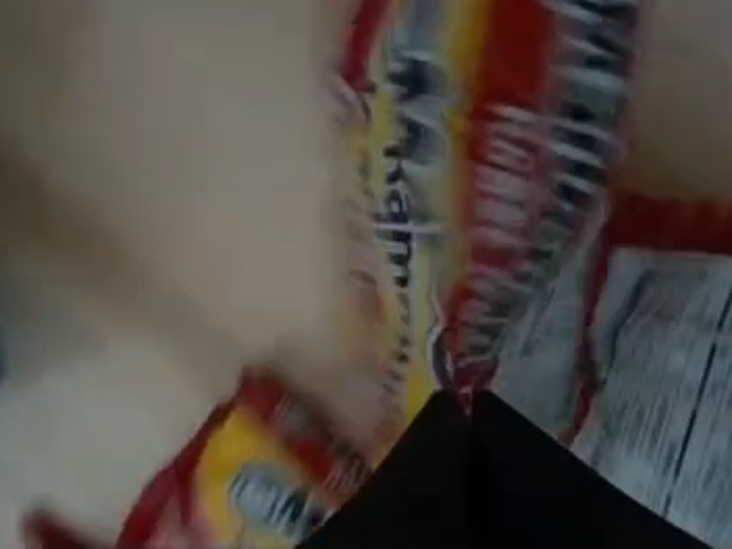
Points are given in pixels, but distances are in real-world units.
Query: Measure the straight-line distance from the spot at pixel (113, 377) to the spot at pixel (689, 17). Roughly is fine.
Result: 0.23 metres
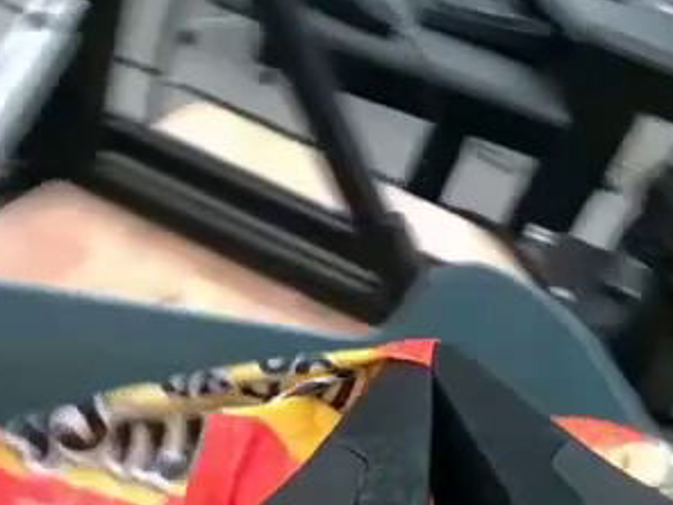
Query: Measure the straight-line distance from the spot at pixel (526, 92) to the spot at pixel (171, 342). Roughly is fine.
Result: 0.53 metres
